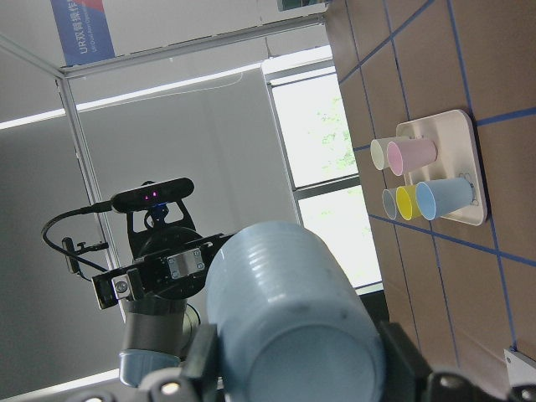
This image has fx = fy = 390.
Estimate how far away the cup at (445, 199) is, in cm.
74.5
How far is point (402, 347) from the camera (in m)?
0.130
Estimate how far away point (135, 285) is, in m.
0.309
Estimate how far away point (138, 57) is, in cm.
145.6
